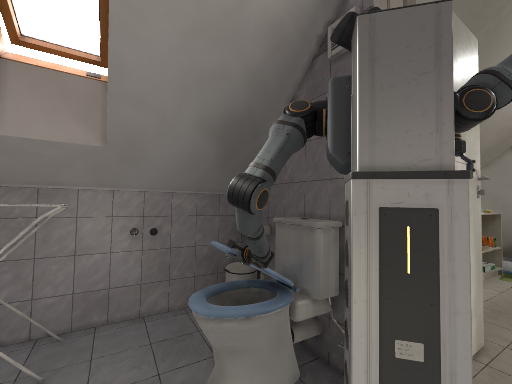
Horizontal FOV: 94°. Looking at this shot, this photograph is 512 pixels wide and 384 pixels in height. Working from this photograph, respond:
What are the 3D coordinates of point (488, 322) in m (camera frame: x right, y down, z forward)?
(1.761, 0.988, 1.817)

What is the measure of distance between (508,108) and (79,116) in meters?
4.170

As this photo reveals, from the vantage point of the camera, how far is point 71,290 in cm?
158.2

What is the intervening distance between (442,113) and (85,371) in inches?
70.42

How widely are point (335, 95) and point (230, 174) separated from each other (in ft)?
4.808

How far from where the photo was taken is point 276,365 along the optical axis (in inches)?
44.52

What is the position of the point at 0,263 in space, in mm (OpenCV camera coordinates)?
(-1507, 422, 1415)

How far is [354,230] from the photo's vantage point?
471 millimetres

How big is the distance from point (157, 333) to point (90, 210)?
3.093 feet

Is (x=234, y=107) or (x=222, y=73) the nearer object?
(x=222, y=73)

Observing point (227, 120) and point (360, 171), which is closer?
point (360, 171)

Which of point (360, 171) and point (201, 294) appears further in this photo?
point (201, 294)

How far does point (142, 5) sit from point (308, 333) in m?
1.790

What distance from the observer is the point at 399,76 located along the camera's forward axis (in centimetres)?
47.8

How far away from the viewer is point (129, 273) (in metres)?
1.757

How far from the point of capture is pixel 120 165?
160.5 centimetres

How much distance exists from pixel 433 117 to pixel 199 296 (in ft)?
3.553

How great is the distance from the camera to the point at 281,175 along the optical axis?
1738 mm

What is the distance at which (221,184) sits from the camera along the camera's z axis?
207.2 centimetres

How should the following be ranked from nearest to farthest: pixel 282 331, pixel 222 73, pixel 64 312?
pixel 282 331, pixel 222 73, pixel 64 312

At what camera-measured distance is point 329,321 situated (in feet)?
4.311

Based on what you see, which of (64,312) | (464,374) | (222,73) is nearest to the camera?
(464,374)

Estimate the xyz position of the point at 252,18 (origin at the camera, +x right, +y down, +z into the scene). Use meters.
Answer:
(-0.018, -0.892, 1.233)
